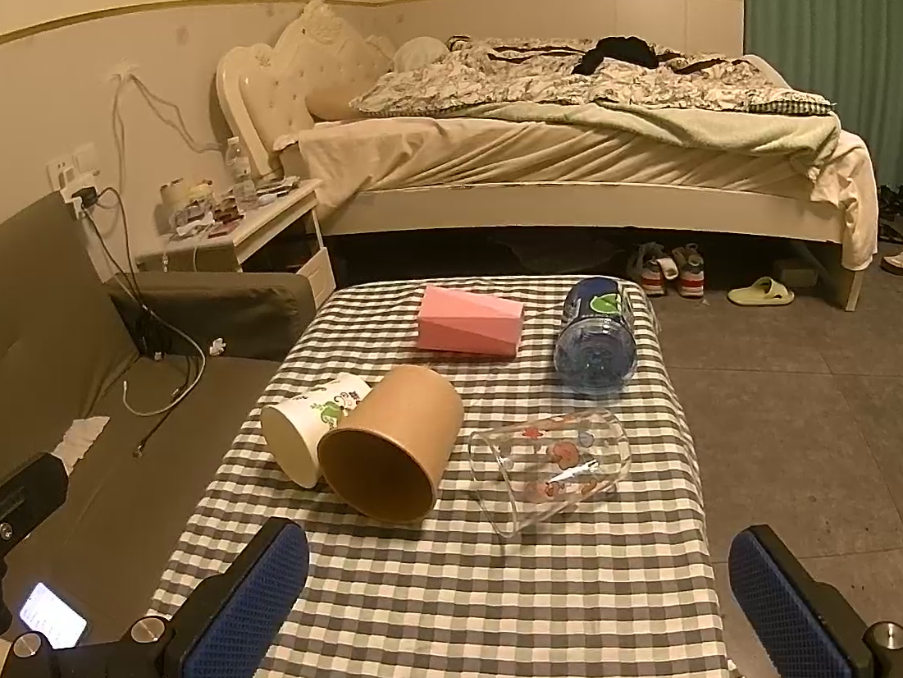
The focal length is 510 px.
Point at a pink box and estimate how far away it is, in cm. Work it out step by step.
Pixel: (471, 320)
Endpoints: (417, 316), (521, 329)
Apparent span = √((521 - 417)² + (329 - 316)²) = 105 px
Real span ≈ 10.0 cm
Depth = focal length × real span / apparent span = 510 × 10.0 / 105 = 48.6 cm
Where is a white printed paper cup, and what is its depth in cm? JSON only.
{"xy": [313, 423], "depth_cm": 34.6}
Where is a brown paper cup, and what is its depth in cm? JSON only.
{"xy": [395, 443], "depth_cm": 30.1}
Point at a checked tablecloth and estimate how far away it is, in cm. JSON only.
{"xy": [440, 648], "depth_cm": 26.9}
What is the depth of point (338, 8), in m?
1.900
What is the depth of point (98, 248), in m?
0.904
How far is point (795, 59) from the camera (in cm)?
221.9
